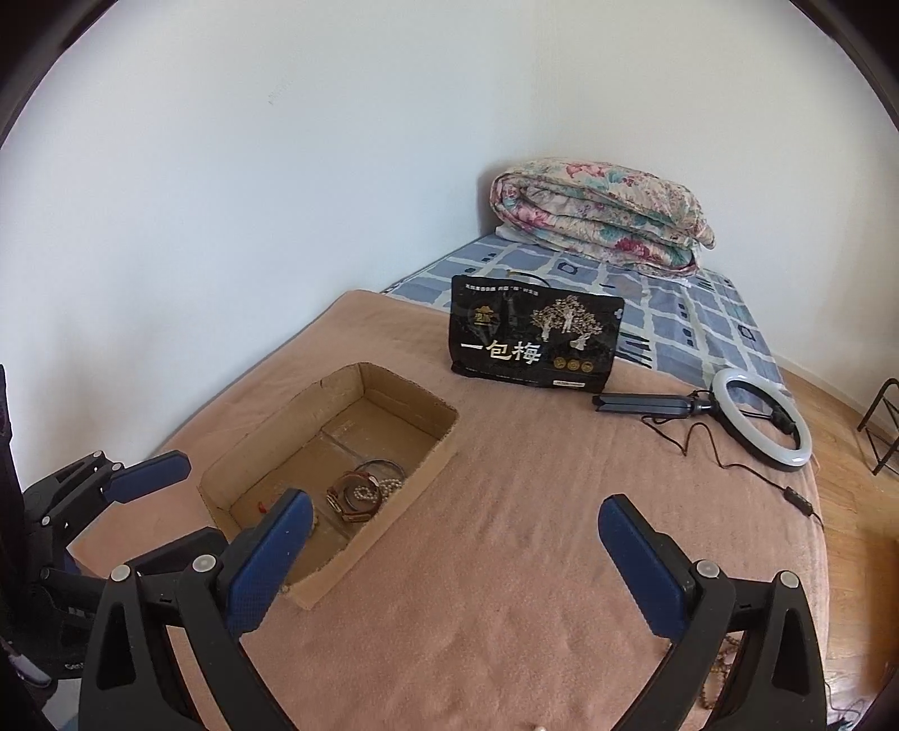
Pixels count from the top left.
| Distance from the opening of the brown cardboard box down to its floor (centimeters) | 5.6 cm |
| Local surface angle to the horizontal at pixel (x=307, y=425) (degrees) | 76° |
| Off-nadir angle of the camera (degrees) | 53° |
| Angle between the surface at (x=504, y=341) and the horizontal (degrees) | 73° |
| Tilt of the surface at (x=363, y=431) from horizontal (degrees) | 2° |
